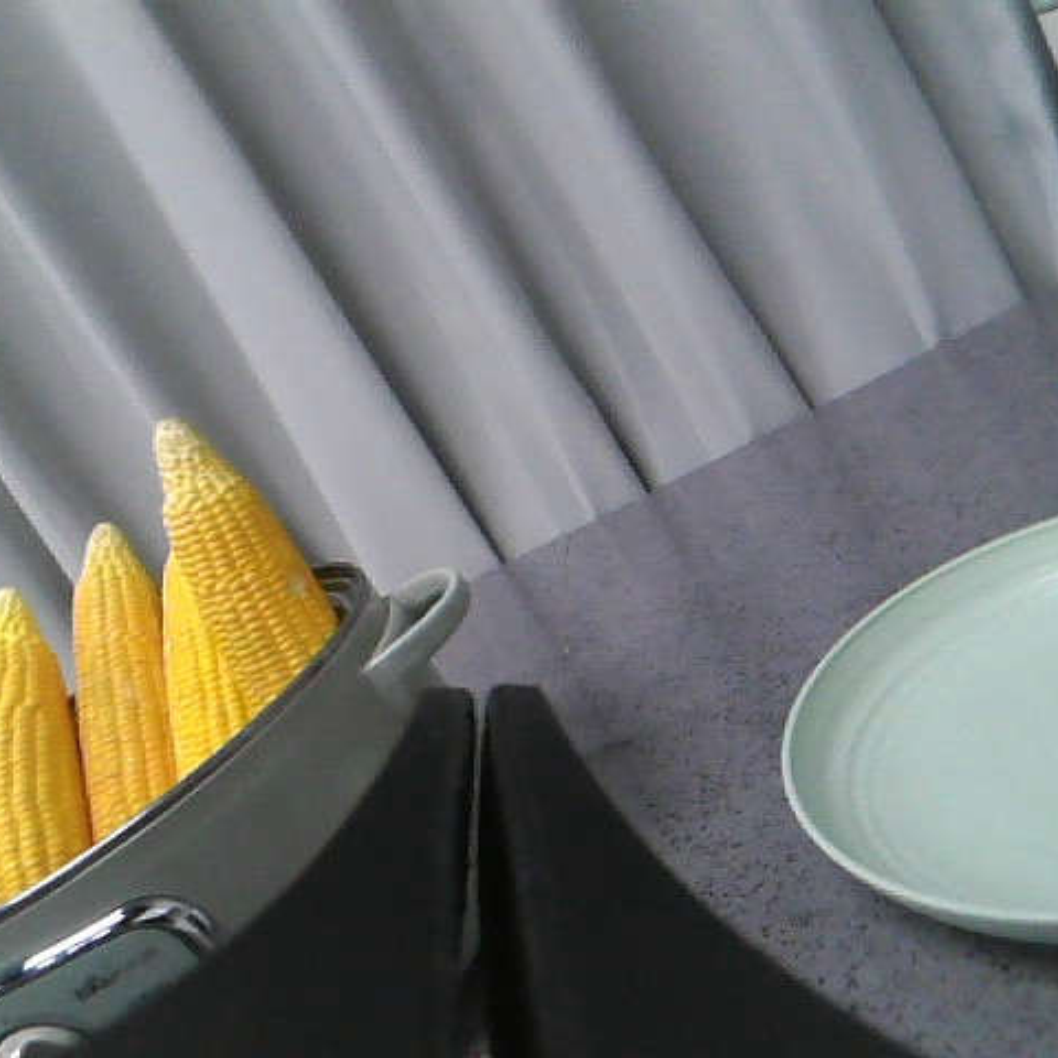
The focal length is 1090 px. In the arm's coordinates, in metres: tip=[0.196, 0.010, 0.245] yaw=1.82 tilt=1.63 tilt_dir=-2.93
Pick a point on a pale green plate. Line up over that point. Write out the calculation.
Pale green plate: at (988, 737)
Where the gripper would land: below the image
Gap right in the image ≈ 0.085 m
Gap up in the image ≈ 0.212 m
Image right, in the arm's axes = (cos(yaw), sin(yaw)) = (cos(1.82), sin(1.82)) = (-0.247, 0.969)
Image up, in the arm's axes = (-sin(yaw), cos(yaw)) = (-0.969, -0.247)
Move = gap right · image right + gap up · image up = 0.085 · (-0.247, 0.969) + 0.212 · (-0.969, -0.247) = (-0.226, 0.030) m
New position = tip + move = (0.196, 0.010) + (-0.226, 0.030) = (-0.030, 0.040) m
Length of the move = √((-0.226)² + 0.030²) = 0.228 m
Lined up before moving (within 0.02 m)? 0.228 ≥ 0.02, so no
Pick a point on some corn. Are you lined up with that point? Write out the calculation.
Corn: at (124, 739)
Where the gripper would land: below the image
Gap right in the image ≈ -0.217 m
Gap up in the image ≈ 0.316 m
Image right, in the arm's axes = (cos(yaw), sin(yaw)) = (cos(1.82), sin(1.82)) = (-0.247, 0.969)
Image up, in the arm's axes = (-sin(yaw), cos(yaw)) = (-0.969, -0.247)
Move = gap right · image right + gap up · image up = -0.217 · (-0.247, 0.969) + 0.316 · (-0.969, -0.247) = (-0.253, -0.288) m
New position = tip + move = (0.196, 0.010) + (-0.253, -0.288) = (-0.057, -0.278) m
Length of the move = √((-0.253)² + (-0.288)²) = 0.383 m
Lined up (within 0.02 m)? 0.383 ≥ 0.02, so no
